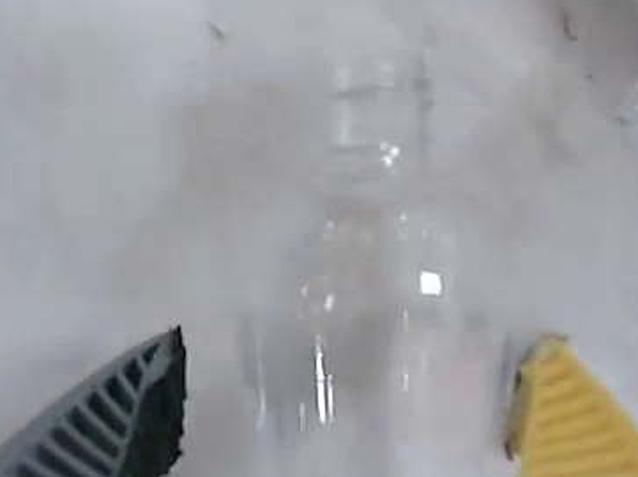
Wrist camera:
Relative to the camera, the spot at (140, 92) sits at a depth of 135 millimeters.
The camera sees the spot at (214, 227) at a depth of 144 millimeters.
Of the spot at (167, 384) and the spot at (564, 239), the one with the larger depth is the spot at (564, 239).
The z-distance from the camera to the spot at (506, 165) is 155 millimeters.
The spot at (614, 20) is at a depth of 153 millimeters.
